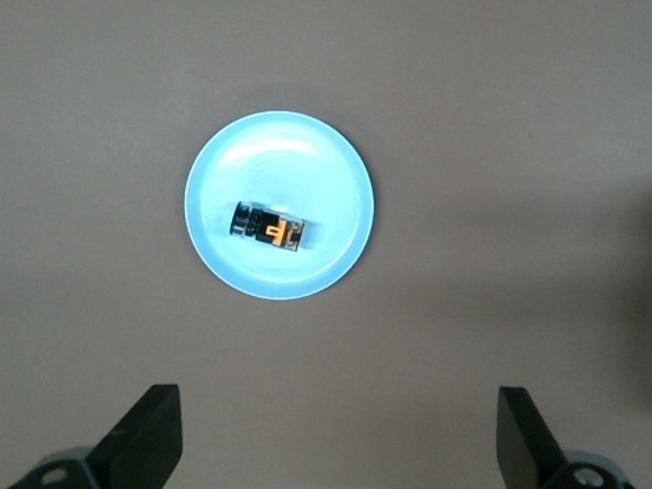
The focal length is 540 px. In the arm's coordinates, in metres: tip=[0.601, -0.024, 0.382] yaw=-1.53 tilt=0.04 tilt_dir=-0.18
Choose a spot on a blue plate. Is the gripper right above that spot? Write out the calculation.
Blue plate: at (282, 161)
Where the gripper would land: (359, 258)
Gap right in the image: about -0.074 m
Gap up in the image: about 0.098 m
Image right, in the arm's axes = (cos(yaw), sin(yaw)) = (cos(-1.53), sin(-1.53)) = (0.041, -0.999)
Image up, in the arm's axes = (-sin(yaw), cos(yaw)) = (0.999, 0.041)
Move = gap right * image right + gap up * image up = -0.074 * (0.041, -0.999) + 0.098 * (0.999, 0.041) = (0.095, 0.078) m
Goal = tip + move = (0.601, -0.024) + (0.095, 0.078) = (0.696, 0.054) m
Distance to move = sqrt(0.095^2 + 0.078^2) = 0.123 m
Lined up (within 0.02 m)? 0.123 >= 0.02, so no
